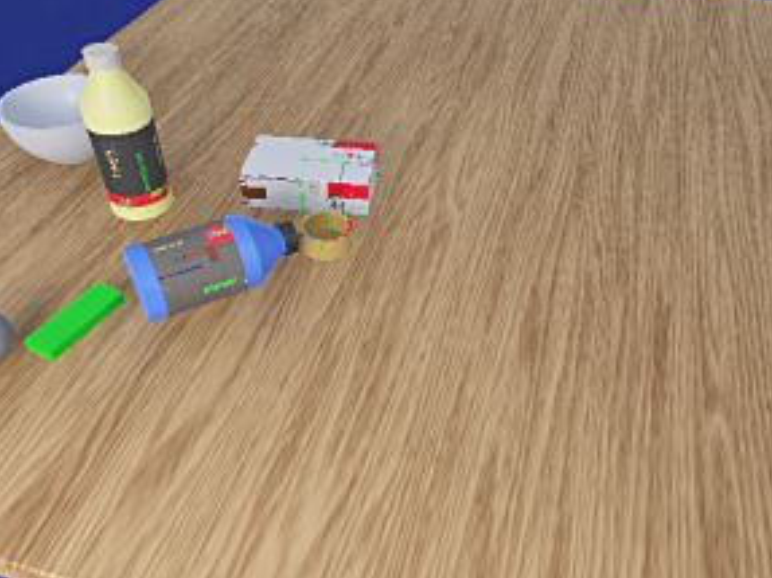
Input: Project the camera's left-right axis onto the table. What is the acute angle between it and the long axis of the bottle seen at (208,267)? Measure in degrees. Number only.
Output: 29
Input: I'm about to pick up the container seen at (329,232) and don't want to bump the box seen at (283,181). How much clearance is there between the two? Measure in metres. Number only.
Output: 0.025
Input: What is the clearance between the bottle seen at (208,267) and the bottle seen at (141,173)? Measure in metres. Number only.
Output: 0.105
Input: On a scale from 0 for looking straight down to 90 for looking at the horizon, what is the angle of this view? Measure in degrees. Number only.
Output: 49
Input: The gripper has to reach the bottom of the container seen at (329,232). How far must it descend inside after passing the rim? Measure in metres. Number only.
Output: 0.020
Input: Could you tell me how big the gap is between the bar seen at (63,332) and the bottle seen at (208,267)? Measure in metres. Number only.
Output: 0.011
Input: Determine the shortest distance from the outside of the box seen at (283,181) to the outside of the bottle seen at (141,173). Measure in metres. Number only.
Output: 0.077
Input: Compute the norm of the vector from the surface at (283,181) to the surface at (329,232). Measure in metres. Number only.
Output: 0.070
